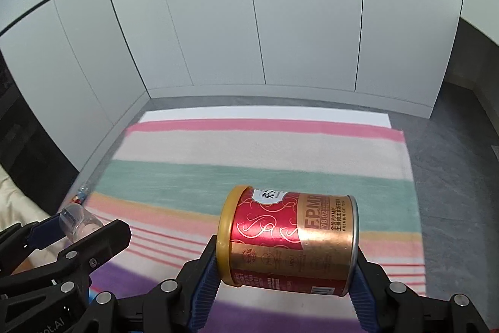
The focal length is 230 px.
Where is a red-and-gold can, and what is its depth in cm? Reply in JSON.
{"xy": [295, 242], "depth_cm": 9.6}
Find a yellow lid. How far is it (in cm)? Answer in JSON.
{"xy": [223, 233], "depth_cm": 10.0}
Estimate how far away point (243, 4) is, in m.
0.822
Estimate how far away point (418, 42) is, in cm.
75.7
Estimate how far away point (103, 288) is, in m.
0.242
